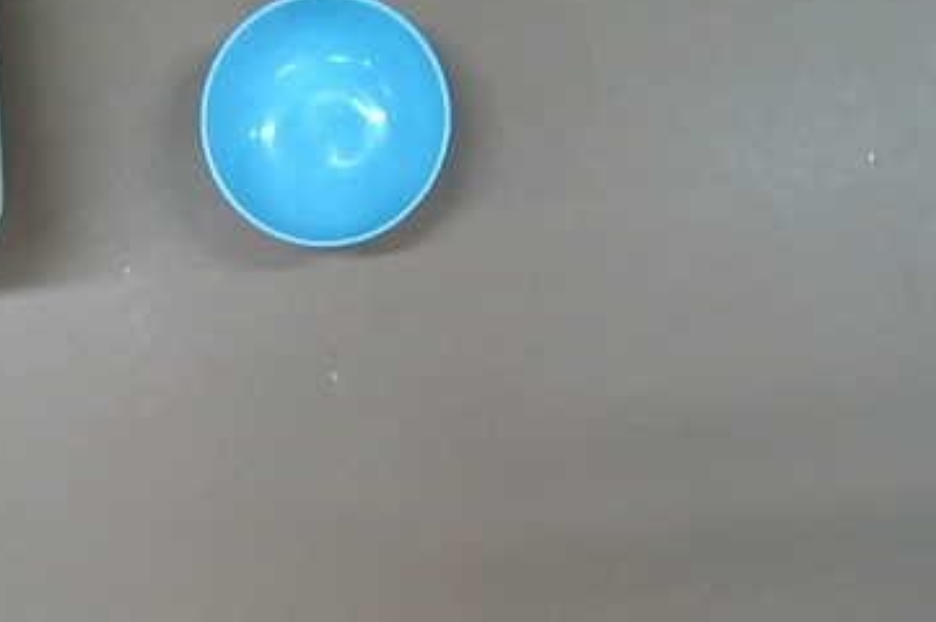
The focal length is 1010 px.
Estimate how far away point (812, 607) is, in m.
0.622
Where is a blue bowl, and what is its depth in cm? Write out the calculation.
Position in the image: (325, 102)
Edge pixels: (200, 117), (449, 117)
Span in the image = 449 - 200 = 249 px
True span: about 13.8 cm
Distance = focal length * true span / span in the image = 1010 * 13.8 / 249 = 56.0 cm
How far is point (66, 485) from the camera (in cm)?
62.1
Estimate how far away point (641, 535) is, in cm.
61.8
